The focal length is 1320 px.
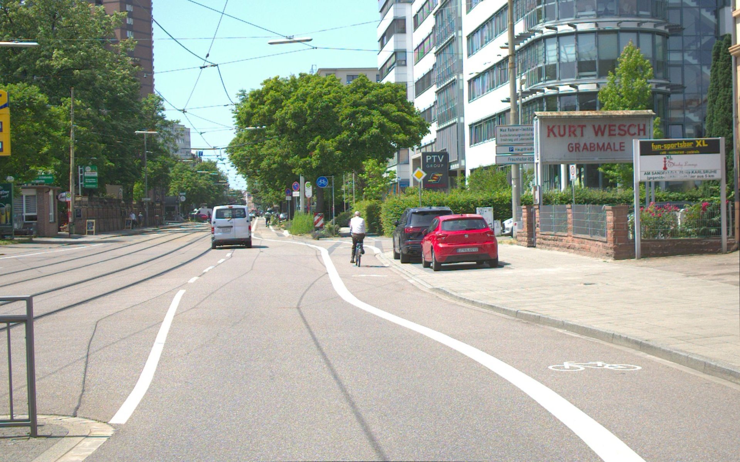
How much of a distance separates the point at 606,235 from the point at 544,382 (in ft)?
77.8

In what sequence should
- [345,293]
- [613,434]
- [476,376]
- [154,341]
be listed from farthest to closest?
[345,293] > [154,341] > [476,376] > [613,434]

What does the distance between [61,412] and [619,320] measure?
911cm

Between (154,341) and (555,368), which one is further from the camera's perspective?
(154,341)

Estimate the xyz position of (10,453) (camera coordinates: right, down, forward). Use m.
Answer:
(-2.20, 1.39, 8.13)

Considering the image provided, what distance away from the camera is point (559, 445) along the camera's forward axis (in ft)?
27.7

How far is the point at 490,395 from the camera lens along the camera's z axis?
1067cm

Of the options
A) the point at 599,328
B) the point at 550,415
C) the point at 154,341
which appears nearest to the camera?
the point at 550,415

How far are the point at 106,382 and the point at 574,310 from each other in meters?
8.60

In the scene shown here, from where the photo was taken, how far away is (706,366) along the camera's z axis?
12.7 m

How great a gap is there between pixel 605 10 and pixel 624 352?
180 ft

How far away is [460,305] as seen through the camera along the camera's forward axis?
20742 mm

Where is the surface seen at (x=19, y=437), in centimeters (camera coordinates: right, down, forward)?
(-229, 138, 868)

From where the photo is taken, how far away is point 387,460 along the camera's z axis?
311 inches

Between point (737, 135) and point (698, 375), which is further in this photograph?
point (737, 135)

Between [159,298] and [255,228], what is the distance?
32.9 m

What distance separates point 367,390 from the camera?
1094 centimetres

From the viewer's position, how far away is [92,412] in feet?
32.2

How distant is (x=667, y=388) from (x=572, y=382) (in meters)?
0.85

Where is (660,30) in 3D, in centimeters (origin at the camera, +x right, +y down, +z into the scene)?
(1496, -992, 6743)

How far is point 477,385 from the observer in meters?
11.4

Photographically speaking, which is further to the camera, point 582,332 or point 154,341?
point 582,332

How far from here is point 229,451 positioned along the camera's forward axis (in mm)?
8127
